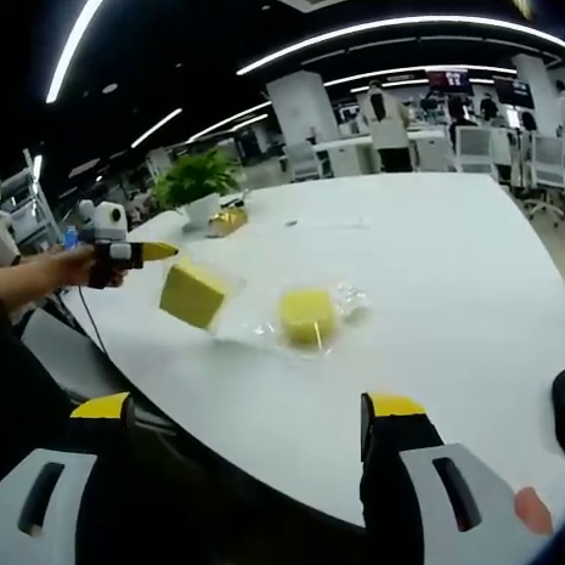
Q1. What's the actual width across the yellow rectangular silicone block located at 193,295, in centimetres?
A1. 8.2 cm

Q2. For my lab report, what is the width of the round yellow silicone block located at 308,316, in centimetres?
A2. 7.1 cm

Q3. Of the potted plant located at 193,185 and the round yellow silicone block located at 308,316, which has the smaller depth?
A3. The round yellow silicone block

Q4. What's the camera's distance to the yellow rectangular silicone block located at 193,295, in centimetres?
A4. 32.9 cm

